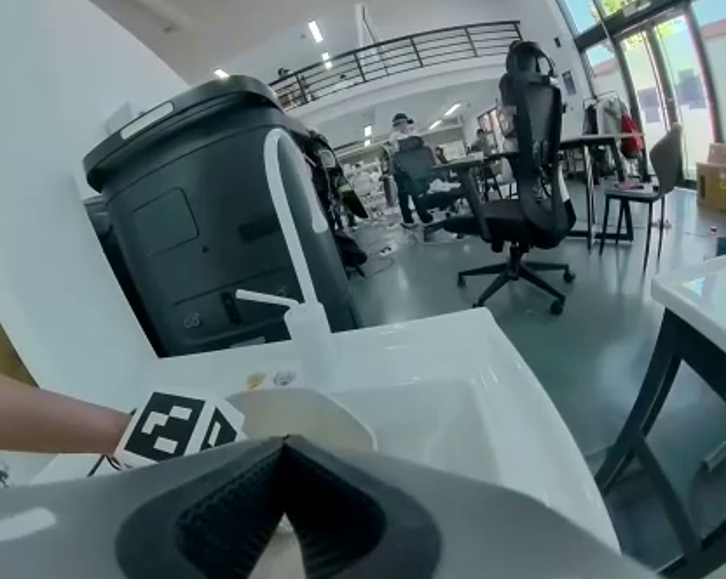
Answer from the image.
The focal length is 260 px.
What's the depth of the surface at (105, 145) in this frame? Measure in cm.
about 33.5 cm

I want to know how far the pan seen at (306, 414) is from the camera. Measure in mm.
about 334 mm

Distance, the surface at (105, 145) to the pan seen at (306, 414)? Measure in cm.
about 65.0 cm

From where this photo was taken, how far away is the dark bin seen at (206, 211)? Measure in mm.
about 487 mm

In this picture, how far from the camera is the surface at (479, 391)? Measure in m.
about 0.299 m

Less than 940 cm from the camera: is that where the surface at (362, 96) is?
yes

